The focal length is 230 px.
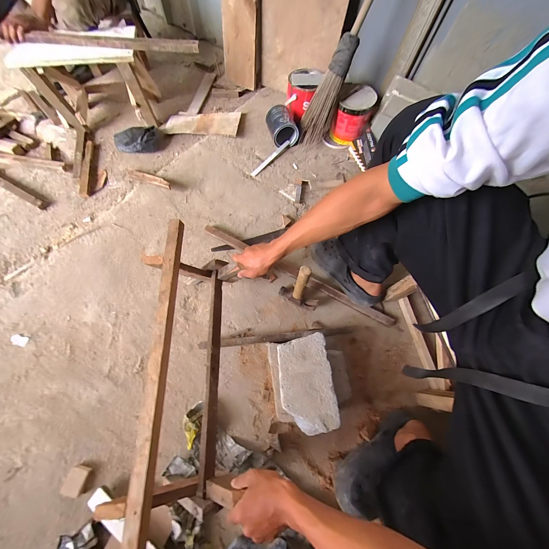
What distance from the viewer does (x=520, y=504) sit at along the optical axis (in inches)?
10.98

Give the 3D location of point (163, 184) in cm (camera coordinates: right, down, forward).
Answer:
(-41.3, -33.2, 85.8)

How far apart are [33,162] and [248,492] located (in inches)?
53.22

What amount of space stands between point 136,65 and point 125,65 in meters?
0.053

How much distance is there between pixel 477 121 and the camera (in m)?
0.232

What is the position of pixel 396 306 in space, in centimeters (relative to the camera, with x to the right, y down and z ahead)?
(39.2, 10.3, 74.3)

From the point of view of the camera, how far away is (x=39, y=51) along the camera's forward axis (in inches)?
33.21

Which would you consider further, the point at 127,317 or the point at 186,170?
the point at 186,170

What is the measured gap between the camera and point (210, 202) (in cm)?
88.5

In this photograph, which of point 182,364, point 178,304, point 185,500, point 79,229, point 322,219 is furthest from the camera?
point 79,229

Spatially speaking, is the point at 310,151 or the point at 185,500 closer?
the point at 185,500

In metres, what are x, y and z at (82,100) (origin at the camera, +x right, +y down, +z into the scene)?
(-0.883, -0.801, 1.063)

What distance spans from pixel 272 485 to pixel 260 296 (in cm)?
45.9

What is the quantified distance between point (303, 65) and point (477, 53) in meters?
0.626

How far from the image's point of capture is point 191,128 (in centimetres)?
103.7

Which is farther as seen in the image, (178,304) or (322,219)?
(178,304)

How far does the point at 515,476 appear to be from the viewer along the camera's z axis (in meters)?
0.296

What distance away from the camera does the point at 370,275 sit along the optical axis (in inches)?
24.77

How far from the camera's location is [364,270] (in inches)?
24.66

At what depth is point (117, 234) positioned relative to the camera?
811 millimetres

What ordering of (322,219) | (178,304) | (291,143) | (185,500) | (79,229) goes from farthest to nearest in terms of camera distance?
(291,143)
(79,229)
(178,304)
(185,500)
(322,219)

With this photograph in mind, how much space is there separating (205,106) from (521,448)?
150.1 cm

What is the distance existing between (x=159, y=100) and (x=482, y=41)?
1245 millimetres
